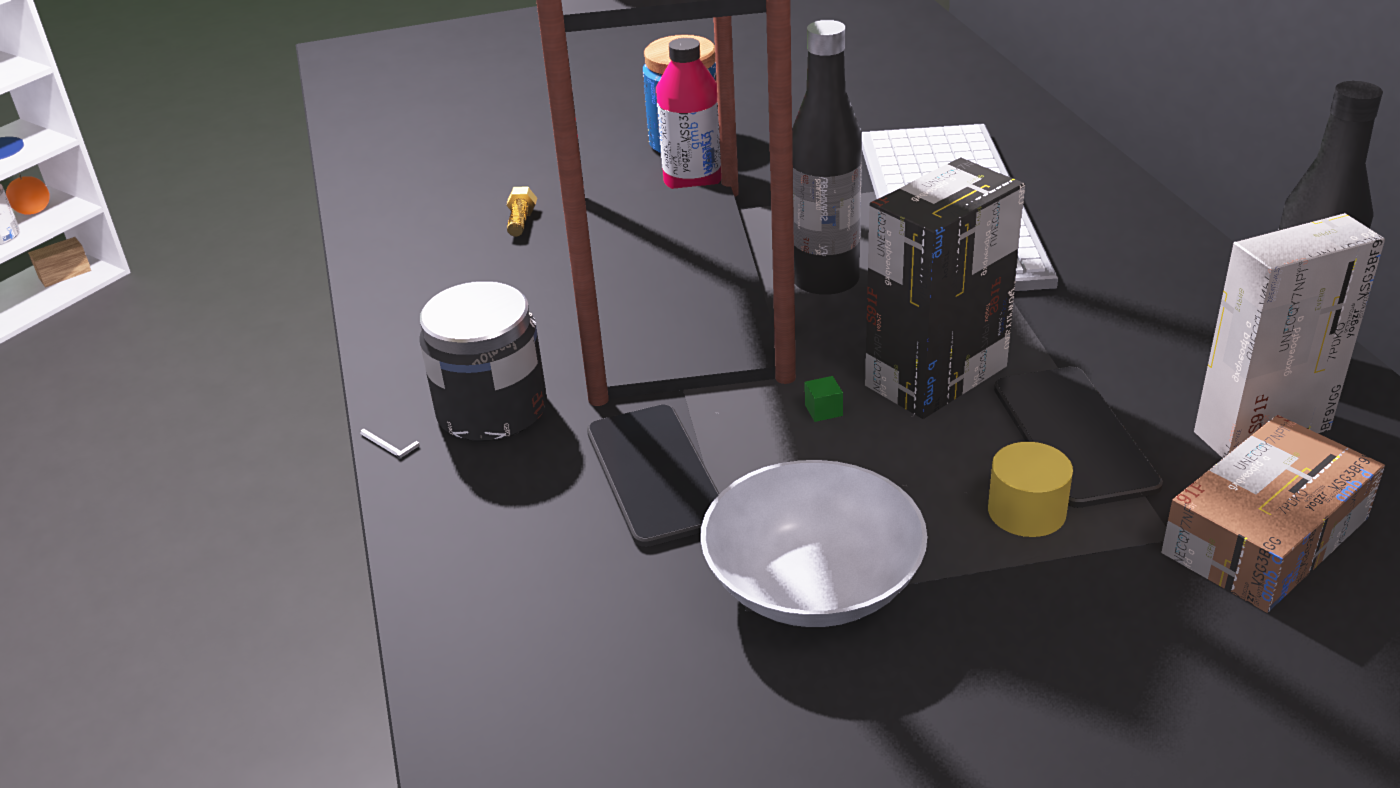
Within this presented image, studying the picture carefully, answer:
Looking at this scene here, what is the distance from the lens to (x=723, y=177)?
132.2cm

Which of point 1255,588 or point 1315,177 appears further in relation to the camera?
point 1315,177

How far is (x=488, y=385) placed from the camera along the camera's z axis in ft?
3.301

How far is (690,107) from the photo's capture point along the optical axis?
4.241ft

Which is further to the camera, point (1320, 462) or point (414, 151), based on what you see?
point (414, 151)

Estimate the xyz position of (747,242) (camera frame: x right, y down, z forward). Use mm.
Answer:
(43, -139, 1238)

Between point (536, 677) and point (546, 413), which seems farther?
point (546, 413)

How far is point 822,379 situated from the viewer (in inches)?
41.12

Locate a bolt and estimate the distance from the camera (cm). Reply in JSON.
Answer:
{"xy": [520, 209], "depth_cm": 129.7}

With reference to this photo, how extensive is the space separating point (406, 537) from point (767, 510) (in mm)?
258

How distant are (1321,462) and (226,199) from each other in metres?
2.473

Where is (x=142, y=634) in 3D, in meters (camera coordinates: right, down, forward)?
(-0.766, 0.330, 1.857)

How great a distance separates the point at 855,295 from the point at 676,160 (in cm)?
26.2

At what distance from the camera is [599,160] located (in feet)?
4.635

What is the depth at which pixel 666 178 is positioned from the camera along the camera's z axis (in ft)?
4.445

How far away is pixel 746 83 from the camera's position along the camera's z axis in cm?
154.7

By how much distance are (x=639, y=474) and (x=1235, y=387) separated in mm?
426

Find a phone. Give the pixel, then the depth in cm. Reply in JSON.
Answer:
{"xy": [653, 473], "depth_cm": 98.8}

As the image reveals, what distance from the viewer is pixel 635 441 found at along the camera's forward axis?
1019 millimetres
